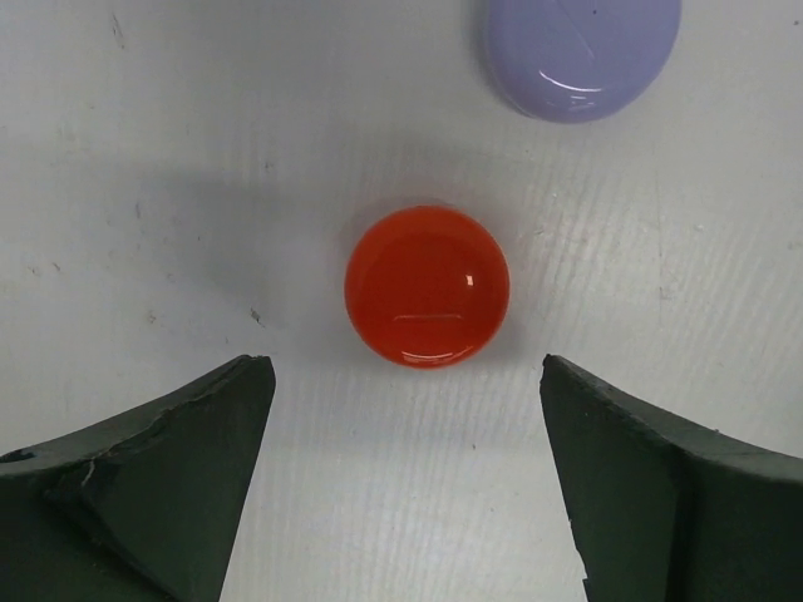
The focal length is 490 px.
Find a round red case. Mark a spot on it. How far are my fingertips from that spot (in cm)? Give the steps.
Where the fingertips would meet: at (402, 365), depth ≈ 14.9 cm
Round red case: at (427, 286), depth ≈ 14.0 cm
Forward = object depth - fingertip depth = 14.0 - 14.9 = -0.9 cm
Right of the fingertips ≈ 0.7 cm
Down from the fingertips ≈ -2.3 cm
Distance = √(forward² + right² + down²) = √((-0.9)² + 0.7² + (-2.3)²) = 2.6 cm
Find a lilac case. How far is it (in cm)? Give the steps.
Position in the image: (584, 52)
Edges: (486, 62), (665, 62)
Span in pixels = 665 - 486 = 179 px
Real span ≈ 4.6 cm
Depth = focal length · real span / span in pixels = 490 · 4.6 / 179 = 12.6 cm
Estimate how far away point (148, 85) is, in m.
0.141
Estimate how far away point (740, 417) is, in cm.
17.4
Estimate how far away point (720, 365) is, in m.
0.168
